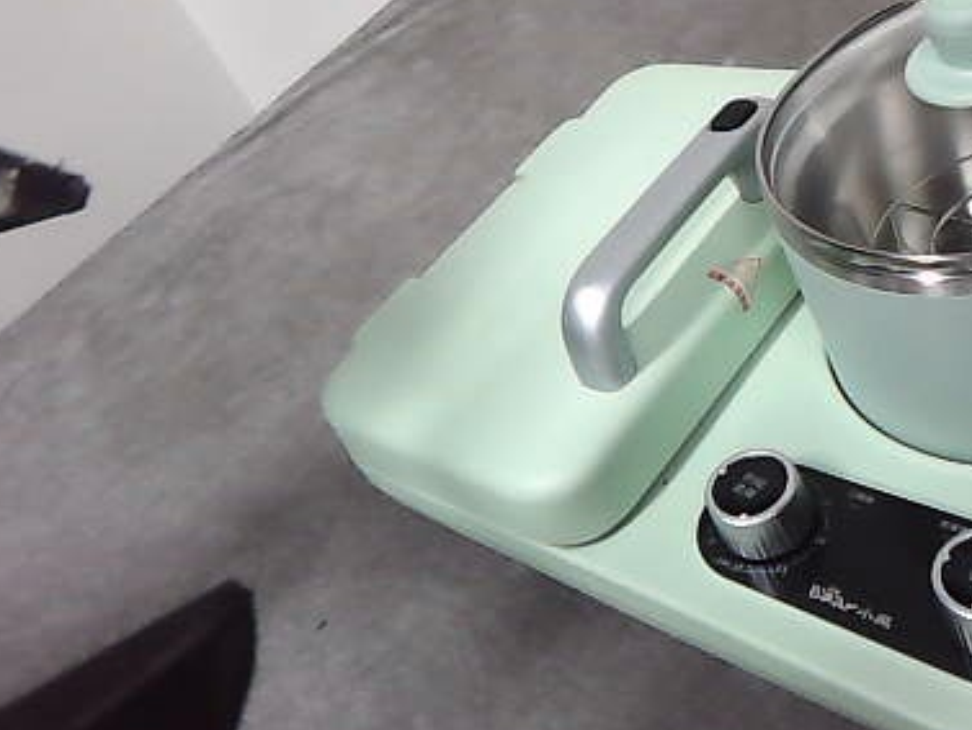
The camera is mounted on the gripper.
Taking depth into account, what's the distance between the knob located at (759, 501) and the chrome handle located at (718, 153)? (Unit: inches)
about 5.5 inches
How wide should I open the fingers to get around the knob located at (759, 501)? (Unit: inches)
about 1.3 inches
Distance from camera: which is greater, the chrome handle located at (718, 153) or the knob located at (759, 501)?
the chrome handle
